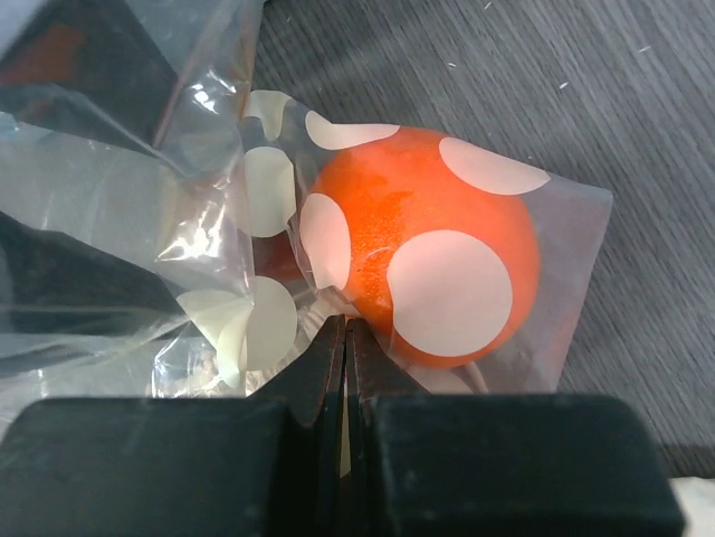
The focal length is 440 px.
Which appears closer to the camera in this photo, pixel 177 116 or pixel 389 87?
pixel 177 116

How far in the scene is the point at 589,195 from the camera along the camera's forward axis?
0.158 m

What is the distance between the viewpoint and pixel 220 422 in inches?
1.32

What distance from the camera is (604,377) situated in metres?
0.162

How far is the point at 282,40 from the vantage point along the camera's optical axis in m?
0.196

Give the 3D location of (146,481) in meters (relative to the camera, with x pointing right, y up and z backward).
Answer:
(-0.015, -0.015, -0.031)

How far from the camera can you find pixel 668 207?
15.2 cm

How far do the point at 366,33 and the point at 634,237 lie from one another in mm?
132

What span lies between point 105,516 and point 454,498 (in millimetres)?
24

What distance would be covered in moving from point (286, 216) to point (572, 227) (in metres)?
0.101

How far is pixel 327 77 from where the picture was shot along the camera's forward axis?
0.624ft

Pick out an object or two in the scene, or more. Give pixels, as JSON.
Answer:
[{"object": "zip-top bag", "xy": [251, 185]}]

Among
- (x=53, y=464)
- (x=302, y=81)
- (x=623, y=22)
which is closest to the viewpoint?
(x=53, y=464)

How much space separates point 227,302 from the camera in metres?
0.150

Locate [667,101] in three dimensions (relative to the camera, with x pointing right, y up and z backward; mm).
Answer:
(110, 60, -150)

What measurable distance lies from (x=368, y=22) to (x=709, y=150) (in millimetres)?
136

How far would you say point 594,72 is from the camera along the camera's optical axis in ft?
0.515
